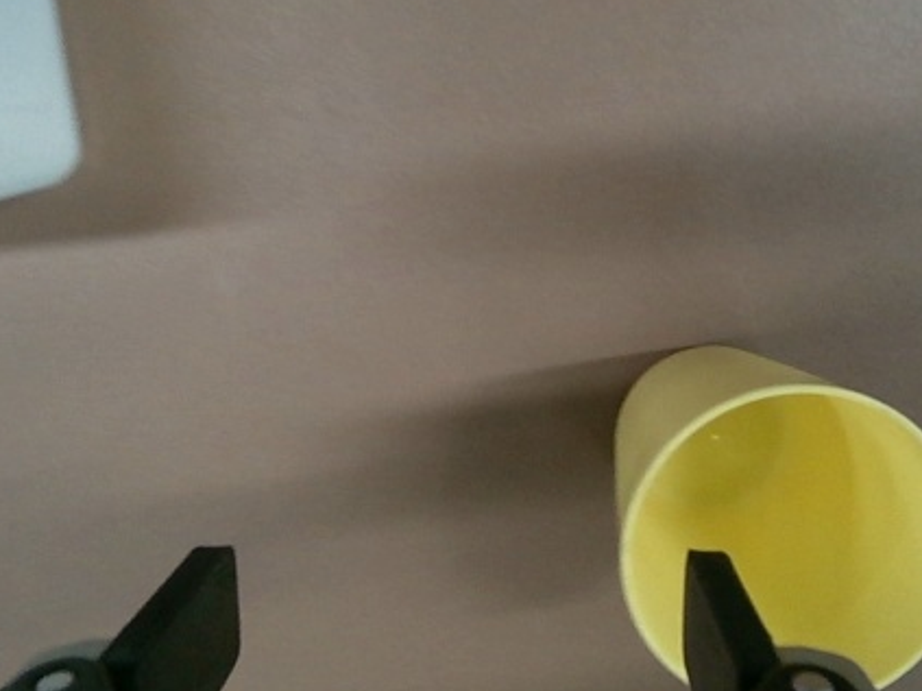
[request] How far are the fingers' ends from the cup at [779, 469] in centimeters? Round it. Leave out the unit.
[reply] 13
